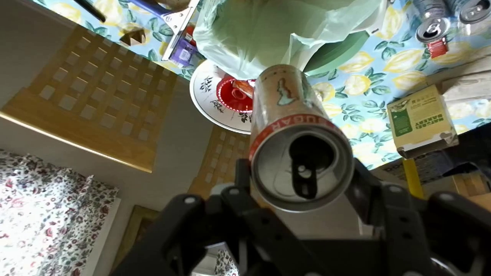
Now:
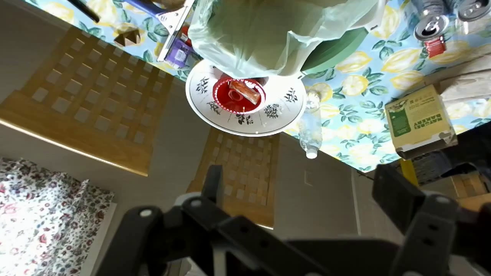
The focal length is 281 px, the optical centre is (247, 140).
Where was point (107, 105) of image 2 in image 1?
[113, 103]
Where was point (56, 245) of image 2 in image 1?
[62, 239]
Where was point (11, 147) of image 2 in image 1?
[18, 143]
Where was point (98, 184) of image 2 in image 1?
[103, 179]
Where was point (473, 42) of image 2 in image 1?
[475, 43]
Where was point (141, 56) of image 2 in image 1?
[146, 55]
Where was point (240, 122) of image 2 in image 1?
[243, 121]
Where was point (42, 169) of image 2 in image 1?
[48, 165]
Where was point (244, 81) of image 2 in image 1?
[248, 80]
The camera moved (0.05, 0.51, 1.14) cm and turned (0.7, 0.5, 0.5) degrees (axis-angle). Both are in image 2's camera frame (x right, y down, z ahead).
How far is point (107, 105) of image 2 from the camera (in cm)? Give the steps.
Match in image 1: (113, 103)
Lens distortion: small
With the camera's turn undone = (113, 103) rotated by (-0.7, -0.5, -0.5) degrees = (110, 108)
Parallax in x = 110 - 107 = 3 px, too small to triangulate
Depth ≈ 89.5 cm
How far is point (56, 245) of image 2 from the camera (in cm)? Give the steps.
Match in image 1: (62, 239)
Lens distortion: small
With the camera's turn undone = (62, 239) rotated by (-0.7, -0.5, -0.5) degrees = (59, 245)
Parallax in x = 59 - 56 = 3 px, too small to triangulate
Depth ≈ 109.5 cm
